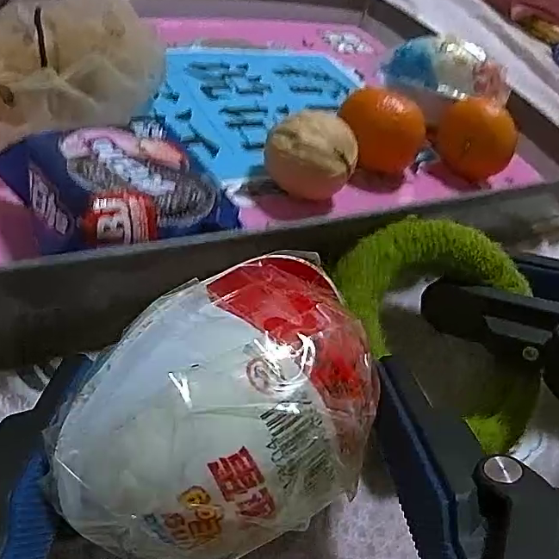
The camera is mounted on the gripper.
Against the walnut, in depth from the camera, the wrapped red-and-white toy egg is closer.
With the blue cookie packet as the reference, the walnut lies to the right in the picture.
the depth move for the wrapped red-and-white toy egg to reach the blue cookie packet, relative to the camera, is farther
Moving the grey tray @ (40,300) over to the wrapped red-and-white toy egg requires a horizontal shift in the frame to the right.
Considering only the image's vertical axis, the way the grey tray @ (40,300) lies from the blue cookie packet is down.
Considering only the image's vertical axis, the way the wrapped red-and-white toy egg lies from the grey tray @ (40,300) is down.
toward the grey tray @ (40,300), the camera-relative depth direction for the walnut: closer
